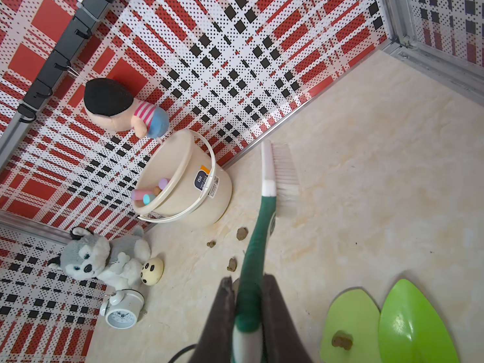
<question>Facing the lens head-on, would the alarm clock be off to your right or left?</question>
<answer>Right.</answer>
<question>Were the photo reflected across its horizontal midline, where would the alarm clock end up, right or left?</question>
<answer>Left.</answer>
